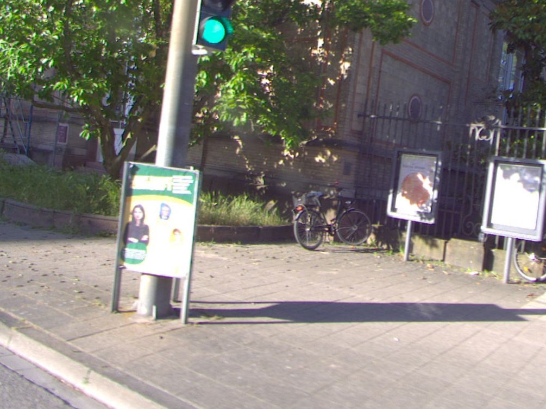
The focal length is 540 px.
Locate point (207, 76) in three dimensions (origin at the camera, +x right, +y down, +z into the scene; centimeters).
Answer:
(-90, -173, 770)

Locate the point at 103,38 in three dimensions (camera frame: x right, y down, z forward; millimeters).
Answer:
(-2892, -2790, 9785)

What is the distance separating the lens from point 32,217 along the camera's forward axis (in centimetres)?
872

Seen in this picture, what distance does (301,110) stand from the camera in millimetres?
8351

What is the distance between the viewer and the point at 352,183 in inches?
401

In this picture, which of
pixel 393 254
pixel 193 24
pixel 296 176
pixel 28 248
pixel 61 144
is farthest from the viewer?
pixel 61 144

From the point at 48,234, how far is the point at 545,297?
7.04m

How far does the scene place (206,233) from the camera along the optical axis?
8.53 metres

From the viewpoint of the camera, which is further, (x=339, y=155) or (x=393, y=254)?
(x=339, y=155)

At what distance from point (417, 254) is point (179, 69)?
5.80 m

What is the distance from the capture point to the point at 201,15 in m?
4.46

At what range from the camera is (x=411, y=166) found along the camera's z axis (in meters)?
8.60

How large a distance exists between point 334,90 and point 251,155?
250 cm

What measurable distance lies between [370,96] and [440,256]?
3.37 m

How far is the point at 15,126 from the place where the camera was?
20.3 metres

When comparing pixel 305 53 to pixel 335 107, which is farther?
pixel 305 53

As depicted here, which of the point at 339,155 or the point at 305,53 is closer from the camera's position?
the point at 339,155

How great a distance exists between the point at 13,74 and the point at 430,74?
27.0ft

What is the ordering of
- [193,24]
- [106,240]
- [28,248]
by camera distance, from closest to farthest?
[193,24], [28,248], [106,240]

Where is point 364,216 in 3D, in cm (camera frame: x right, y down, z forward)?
(176, 22, 1007)

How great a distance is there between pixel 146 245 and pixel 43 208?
4.55 metres

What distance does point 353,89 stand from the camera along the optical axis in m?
9.89

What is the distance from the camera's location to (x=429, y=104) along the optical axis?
39.7ft
